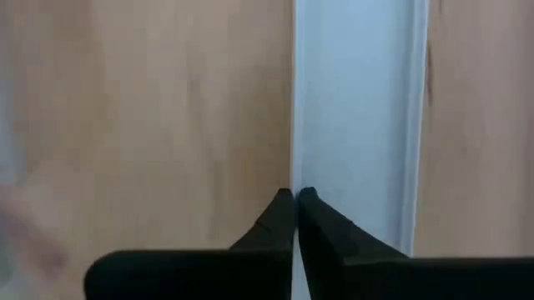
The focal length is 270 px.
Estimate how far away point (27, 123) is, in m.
0.12
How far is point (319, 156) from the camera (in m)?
0.12
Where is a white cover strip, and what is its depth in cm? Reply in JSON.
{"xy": [355, 108], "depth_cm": 12.3}
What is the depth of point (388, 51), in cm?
12.0
